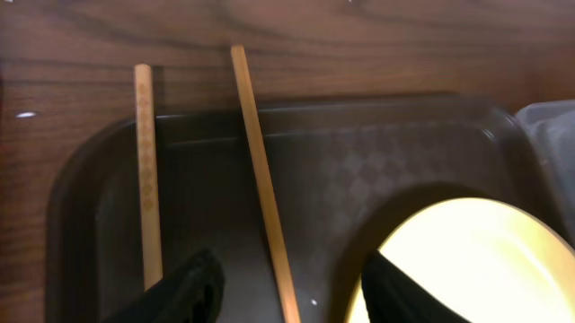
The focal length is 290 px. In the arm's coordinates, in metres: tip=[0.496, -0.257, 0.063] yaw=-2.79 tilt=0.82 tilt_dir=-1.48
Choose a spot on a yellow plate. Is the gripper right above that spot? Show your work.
Yellow plate: at (488, 259)
Going straight down, the gripper lands at: (255, 262)
Offset right in the image ≈ 0.149 m
Offset up in the image ≈ 0.003 m
Image right, in the arm's axes = (cos(yaw), sin(yaw)) = (cos(-2.79), sin(-2.79)) = (-0.939, -0.344)
Image up, in the arm's axes = (-sin(yaw), cos(yaw)) = (0.344, -0.939)
Move = offset right * image right + offset up * image up = 0.149 * (-0.939, -0.344) + 0.003 * (0.344, -0.939) = (-0.139, -0.054) m
Target = tip + move = (0.496, -0.257) + (-0.139, -0.054) = (0.357, -0.311) m
Distance to move = sqrt((-0.139)^2 + (-0.054)^2) = 0.149 m
Lined up (within 0.02 m)? 0.149 >= 0.02, so no
